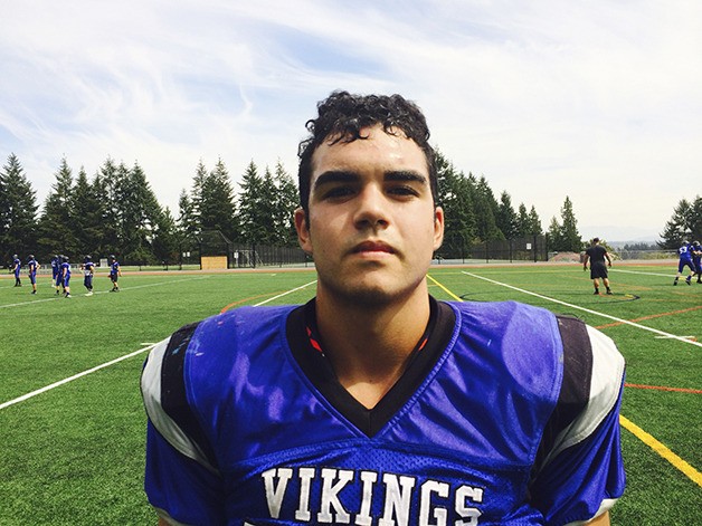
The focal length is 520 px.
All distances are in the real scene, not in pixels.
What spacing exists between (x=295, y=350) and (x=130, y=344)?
896 centimetres

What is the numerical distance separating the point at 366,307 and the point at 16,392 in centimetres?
671

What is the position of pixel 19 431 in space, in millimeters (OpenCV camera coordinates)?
(-3240, 1650, 5070)

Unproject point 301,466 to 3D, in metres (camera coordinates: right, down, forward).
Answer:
(-0.13, 0.53, 1.36)

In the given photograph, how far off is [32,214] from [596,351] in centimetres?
8172

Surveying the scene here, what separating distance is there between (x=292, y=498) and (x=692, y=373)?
6762 mm

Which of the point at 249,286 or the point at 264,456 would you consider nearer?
the point at 264,456

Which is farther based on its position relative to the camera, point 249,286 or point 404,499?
point 249,286

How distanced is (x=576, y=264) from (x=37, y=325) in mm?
43870

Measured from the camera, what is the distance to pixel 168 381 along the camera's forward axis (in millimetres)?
1516

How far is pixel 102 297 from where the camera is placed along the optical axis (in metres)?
20.0

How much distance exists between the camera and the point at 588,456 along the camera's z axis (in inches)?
56.4

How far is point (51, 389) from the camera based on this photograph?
6.57m

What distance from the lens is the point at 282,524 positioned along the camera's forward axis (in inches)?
52.6

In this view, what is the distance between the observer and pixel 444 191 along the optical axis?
7431cm

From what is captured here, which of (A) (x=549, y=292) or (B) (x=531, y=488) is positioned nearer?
(B) (x=531, y=488)

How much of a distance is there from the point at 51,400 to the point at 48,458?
1961 mm

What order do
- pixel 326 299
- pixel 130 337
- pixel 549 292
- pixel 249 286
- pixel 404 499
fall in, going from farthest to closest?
pixel 249 286 > pixel 549 292 > pixel 130 337 > pixel 326 299 > pixel 404 499

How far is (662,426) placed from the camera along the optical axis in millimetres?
4680

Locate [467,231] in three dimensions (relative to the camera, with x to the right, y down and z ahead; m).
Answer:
(17.12, -4.59, 76.00)

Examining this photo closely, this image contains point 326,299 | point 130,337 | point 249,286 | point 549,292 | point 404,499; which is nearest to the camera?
point 404,499

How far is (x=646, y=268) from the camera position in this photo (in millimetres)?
35344

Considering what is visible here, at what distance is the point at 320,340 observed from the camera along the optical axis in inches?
63.8
